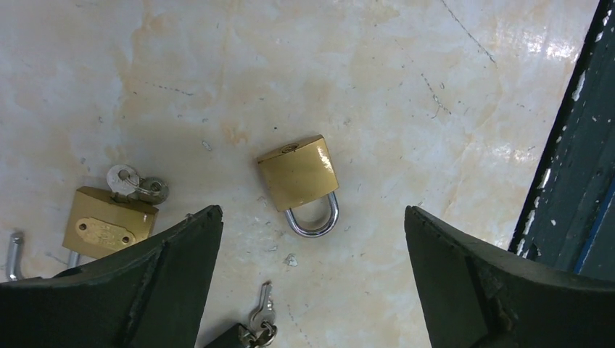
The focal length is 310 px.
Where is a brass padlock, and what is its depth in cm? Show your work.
Pixel: (295, 167)
Endpoints: (273, 201), (336, 178)
Size in pixels = √((336 - 273)² + (201 - 178)²) = 67 px
Physical size ≈ 3.6 cm
Distance from the camera = focal length · physical size / size in pixels = 310 · 3.6 / 67 = 16.7 cm
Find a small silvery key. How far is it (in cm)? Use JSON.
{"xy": [263, 313], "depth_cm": 19.7}
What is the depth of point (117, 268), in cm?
7.6
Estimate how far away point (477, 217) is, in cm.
21.8
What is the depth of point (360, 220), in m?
0.196
